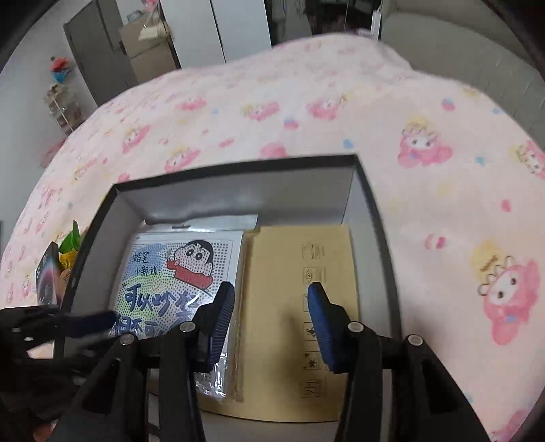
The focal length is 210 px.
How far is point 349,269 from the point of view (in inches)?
8.30

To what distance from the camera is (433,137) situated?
0.208 meters

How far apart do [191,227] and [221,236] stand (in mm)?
59

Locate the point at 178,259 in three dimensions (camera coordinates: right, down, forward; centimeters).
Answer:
(-10.6, 3.2, 22.7)

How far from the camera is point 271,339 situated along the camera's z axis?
0.181 meters

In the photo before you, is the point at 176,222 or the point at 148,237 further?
the point at 176,222

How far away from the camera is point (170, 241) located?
243 millimetres

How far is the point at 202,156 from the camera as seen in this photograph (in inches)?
14.51

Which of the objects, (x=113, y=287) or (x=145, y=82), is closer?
(x=113, y=287)

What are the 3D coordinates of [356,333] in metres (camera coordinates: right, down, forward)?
(0.035, 0.041, 0.073)

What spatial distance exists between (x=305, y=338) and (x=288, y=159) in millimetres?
177

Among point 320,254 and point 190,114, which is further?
point 190,114

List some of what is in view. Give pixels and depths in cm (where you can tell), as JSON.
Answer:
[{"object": "clear-wrapped cartoon picture sheet", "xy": [170, 282]}, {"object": "cardboard carton", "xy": [150, 48]}, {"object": "bed", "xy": [273, 112], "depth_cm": 39.8}, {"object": "brown envelope", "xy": [290, 340]}]

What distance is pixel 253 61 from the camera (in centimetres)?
66.5

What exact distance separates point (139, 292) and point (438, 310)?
0.322 m

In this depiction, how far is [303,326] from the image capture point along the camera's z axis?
18.5 cm

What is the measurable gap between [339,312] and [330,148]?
27.8cm

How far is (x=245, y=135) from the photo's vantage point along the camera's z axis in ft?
1.216
